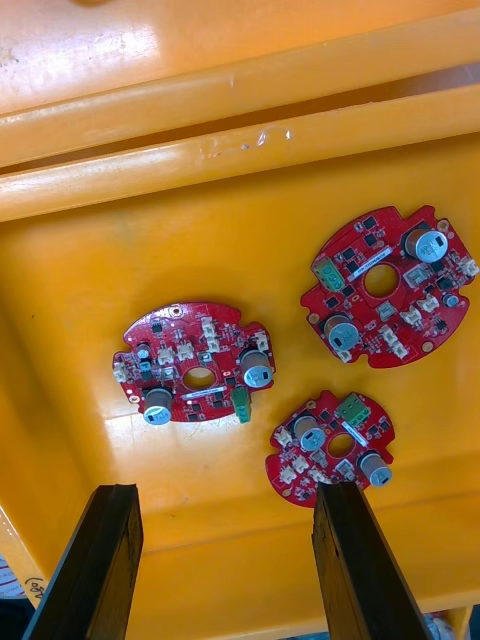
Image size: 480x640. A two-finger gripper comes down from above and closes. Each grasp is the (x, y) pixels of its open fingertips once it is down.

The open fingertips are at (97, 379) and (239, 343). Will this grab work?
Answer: No

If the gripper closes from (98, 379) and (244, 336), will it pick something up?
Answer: No

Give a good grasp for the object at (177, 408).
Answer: [[244, 288], [256, 416]]

